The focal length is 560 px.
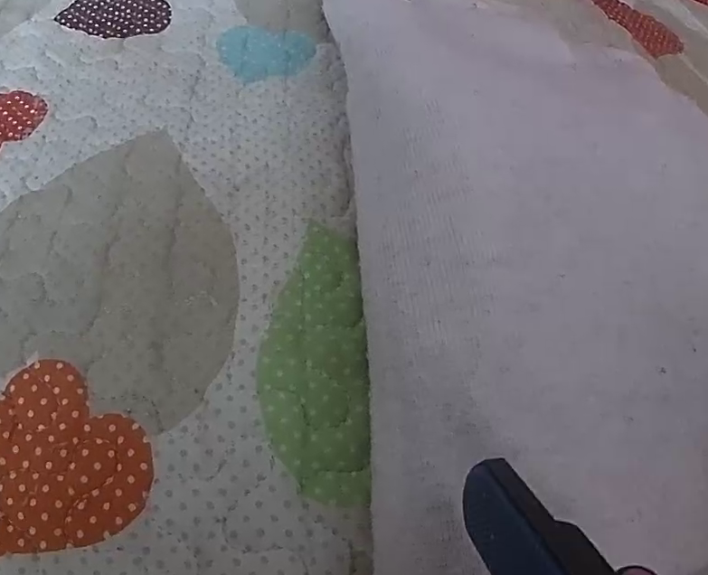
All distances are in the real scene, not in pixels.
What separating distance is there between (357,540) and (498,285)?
79mm

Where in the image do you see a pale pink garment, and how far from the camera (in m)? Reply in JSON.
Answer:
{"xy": [572, 283], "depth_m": 0.159}

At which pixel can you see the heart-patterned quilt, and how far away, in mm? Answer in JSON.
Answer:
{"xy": [75, 238], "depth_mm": 185}

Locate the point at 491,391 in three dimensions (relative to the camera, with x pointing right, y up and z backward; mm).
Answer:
(35, -25, -136)

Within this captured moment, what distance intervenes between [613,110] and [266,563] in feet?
0.719

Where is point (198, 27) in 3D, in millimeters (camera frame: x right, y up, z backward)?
(-79, 144, -275)

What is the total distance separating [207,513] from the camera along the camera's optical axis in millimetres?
140

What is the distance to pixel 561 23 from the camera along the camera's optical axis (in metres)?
0.345

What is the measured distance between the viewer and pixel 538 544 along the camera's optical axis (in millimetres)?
83

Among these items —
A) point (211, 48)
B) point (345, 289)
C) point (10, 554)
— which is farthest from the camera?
point (211, 48)

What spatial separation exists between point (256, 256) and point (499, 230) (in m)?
0.084

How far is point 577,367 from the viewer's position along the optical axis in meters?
0.147

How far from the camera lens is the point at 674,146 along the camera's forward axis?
0.216 m

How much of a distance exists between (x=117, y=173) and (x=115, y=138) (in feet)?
0.075

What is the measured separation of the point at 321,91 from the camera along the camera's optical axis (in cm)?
25.4

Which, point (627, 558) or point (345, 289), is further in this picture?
point (345, 289)

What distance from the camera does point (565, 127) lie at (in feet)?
0.641

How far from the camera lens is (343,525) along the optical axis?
5.70 inches
